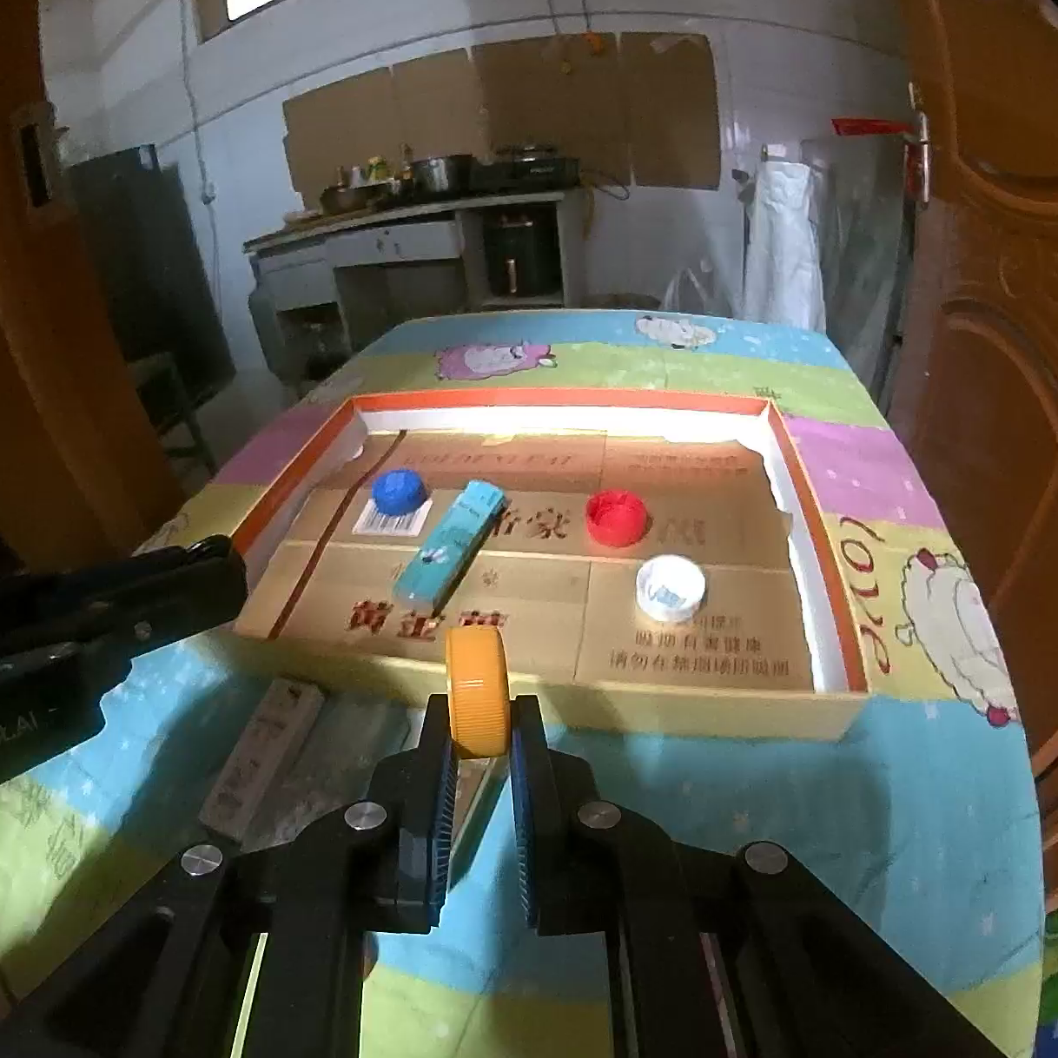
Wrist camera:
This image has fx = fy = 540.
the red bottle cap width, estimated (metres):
0.031
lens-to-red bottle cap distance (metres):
0.260
